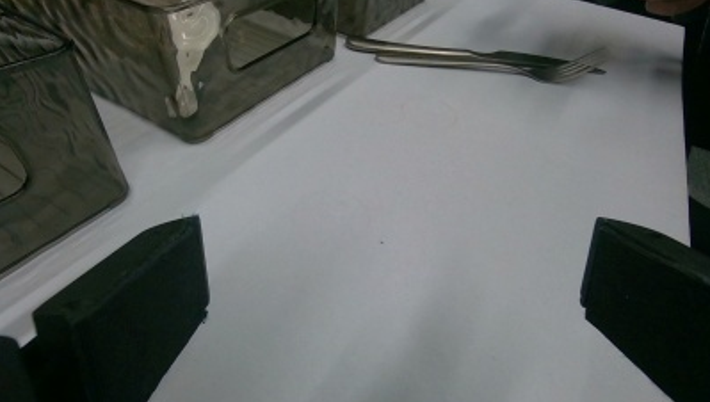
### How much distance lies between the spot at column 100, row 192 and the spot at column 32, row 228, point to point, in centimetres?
That's roughly 2.9 cm.

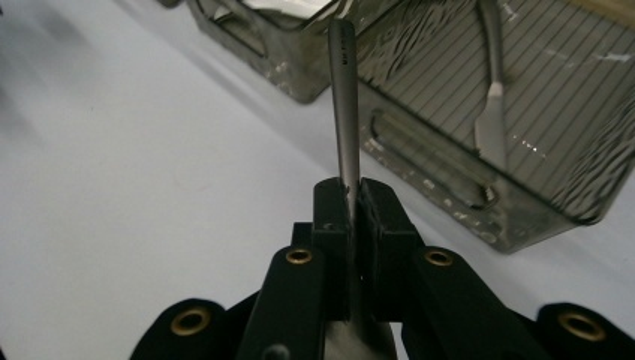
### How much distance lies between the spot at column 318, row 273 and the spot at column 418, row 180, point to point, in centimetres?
That's roughly 17.2 cm.

